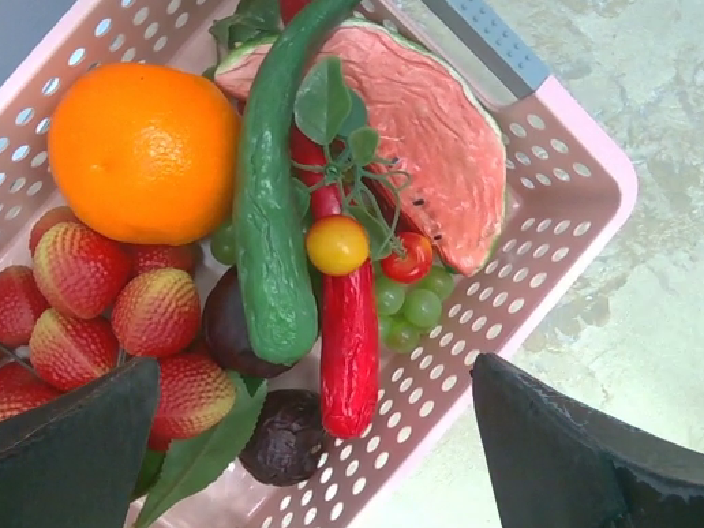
The camera sees the surface at (40, 389) at a depth of 8.4 in.
The direct distance between the watermelon slice at pixel (426, 137) and the surface at (259, 6) works out to 3.9 in.
The range from the camera to the watermelon slice at pixel (426, 137) is 9.4 in.
The green cucumber at pixel (272, 205) lies at roughly 7.7 in from the camera.
Relative to the camera, the surface at (205, 49) sits at a depth of 10.5 in.
Between the orange at pixel (143, 150) and the green leaf at pixel (208, 450), the one lying at greater depth is the green leaf.
The z-distance from the camera to the pink perforated basket at pixel (555, 205) is 10.3 in.
The red chili at pixel (348, 341) is at a depth of 8.8 in.
